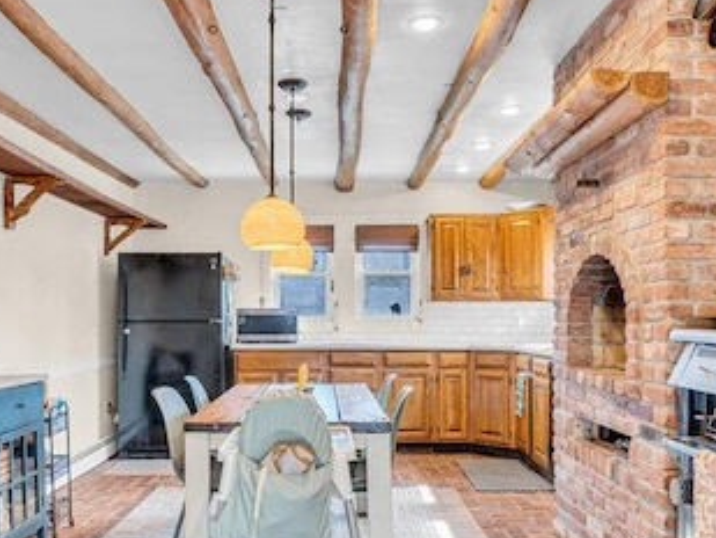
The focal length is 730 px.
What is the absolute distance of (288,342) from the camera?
668 cm

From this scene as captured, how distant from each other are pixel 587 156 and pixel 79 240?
3.91m

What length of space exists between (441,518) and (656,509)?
171cm

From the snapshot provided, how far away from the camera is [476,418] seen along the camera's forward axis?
20.2ft

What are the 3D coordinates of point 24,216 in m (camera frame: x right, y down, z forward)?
(-2.11, -0.32, 4.59)

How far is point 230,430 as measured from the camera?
2.66m

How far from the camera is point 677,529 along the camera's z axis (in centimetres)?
258

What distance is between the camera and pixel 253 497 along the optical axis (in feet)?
6.77

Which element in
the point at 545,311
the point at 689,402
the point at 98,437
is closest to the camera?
the point at 689,402

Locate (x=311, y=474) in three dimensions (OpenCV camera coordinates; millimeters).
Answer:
(-136, 596, 2081)

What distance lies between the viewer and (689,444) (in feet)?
7.95

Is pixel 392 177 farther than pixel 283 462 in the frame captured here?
Yes

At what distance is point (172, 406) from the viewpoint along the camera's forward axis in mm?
3115

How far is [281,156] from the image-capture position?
5918 millimetres

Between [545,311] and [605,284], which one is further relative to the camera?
[545,311]

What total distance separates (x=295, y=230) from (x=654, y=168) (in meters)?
1.58

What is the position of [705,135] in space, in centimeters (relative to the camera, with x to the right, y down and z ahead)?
(124, -47, 270)

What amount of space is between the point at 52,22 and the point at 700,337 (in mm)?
2899

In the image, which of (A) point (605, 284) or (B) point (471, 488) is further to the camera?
(B) point (471, 488)

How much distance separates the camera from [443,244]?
262 inches

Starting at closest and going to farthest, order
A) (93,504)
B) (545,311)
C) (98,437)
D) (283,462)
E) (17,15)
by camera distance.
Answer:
(283,462) < (17,15) < (93,504) < (98,437) < (545,311)

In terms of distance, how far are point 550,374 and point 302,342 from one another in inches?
99.2

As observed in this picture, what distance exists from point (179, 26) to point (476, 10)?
126 centimetres
